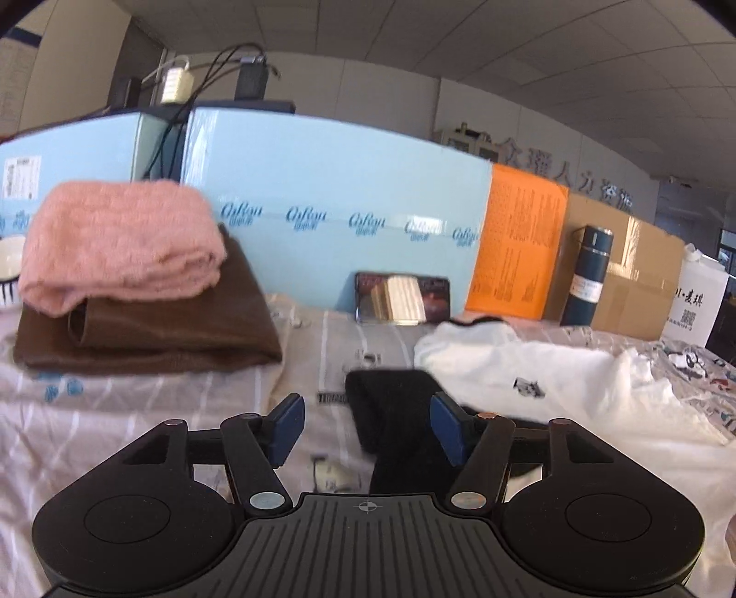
Is the white shirt seen at (552, 391) more than 54 centimetres from where the picture was taken? (yes/no) No
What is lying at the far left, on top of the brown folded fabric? It is a folded pink, fuzzy-looking piece of fabric.
Please identify which of the patterned bed sheet seen at (138, 414) and the folded brown garment seen at (157, 327) is nearest the camera. The patterned bed sheet
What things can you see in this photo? I can see folded pink and brown cloths, a white garment with black parts, a dark bottle, cardboard boxes, light blue panels, cables, a patterned sheet and a black gripper.
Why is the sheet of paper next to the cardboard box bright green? It isn't green; the sheet beside the cardboard box is orange.
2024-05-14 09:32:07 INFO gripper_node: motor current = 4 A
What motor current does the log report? The log reports a motor current of 4 A.
